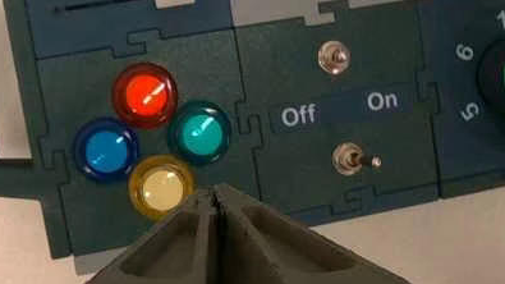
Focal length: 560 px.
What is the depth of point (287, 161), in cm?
29.3
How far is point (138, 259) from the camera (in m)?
0.096
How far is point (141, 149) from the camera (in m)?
0.283
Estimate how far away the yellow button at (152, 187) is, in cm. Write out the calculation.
True span ≈ 3.3 cm
Edge pixels: (132, 204), (184, 163)
Span in pixels = √((184 - 132)² + (204 - 163)²) = 66 px
Distance = focal length × true span / span in pixels = 560 × 3.3 / 66 = 28.0 cm
